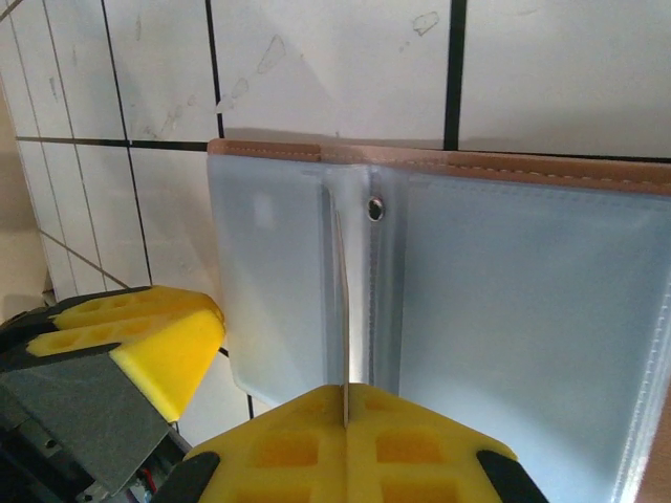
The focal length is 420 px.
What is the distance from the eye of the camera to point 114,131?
0.238 metres

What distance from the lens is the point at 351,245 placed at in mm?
113

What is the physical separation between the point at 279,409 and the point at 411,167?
0.061 meters

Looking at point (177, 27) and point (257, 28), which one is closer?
point (257, 28)

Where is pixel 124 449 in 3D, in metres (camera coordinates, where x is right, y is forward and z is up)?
(-0.073, 0.142, -0.067)

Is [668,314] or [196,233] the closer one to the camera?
[668,314]

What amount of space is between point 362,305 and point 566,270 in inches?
2.12

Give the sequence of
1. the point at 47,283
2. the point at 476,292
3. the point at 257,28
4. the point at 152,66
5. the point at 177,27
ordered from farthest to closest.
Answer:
the point at 47,283, the point at 152,66, the point at 177,27, the point at 257,28, the point at 476,292

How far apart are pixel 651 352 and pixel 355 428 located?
0.175 ft

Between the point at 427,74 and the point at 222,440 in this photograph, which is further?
the point at 427,74

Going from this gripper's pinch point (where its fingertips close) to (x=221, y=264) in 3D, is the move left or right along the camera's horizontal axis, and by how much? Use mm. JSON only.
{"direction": "left", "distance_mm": 46}

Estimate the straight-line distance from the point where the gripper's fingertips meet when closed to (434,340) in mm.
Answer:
28

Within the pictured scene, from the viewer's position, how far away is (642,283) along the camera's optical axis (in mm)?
70

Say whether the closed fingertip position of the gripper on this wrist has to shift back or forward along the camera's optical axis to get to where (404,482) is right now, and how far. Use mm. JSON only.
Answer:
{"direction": "back", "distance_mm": 35}

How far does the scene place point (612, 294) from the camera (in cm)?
7.4

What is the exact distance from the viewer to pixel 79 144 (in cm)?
29.0

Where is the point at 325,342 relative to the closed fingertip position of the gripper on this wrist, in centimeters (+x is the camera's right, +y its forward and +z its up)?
(-0.5, 3.7, 0.7)

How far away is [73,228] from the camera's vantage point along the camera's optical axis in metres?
0.357

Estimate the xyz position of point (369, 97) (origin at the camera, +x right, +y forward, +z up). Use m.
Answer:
(0.009, 0.109, 0.042)

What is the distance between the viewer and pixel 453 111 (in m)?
0.094

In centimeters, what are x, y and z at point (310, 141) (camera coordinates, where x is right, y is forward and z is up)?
(-0.8, 12.9, 3.5)

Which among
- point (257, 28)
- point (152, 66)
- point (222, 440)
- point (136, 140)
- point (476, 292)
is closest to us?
point (222, 440)

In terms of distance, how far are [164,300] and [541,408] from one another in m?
0.142

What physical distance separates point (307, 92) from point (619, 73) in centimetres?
8.0

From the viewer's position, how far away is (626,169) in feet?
0.234

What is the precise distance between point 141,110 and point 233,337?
0.414 ft

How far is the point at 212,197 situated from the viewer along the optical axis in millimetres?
152
